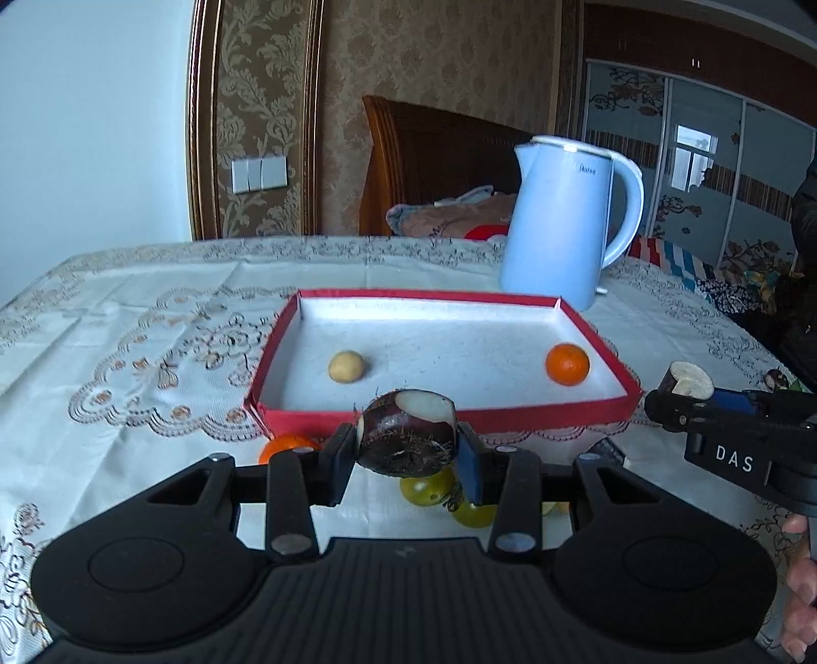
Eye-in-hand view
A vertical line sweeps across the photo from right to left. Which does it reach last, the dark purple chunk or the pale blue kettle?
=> The dark purple chunk.
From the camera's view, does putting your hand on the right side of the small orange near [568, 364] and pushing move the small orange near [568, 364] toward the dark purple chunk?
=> Yes.
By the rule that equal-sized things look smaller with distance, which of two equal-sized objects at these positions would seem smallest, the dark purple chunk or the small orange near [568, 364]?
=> The small orange.
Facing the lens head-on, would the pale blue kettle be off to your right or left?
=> Left.
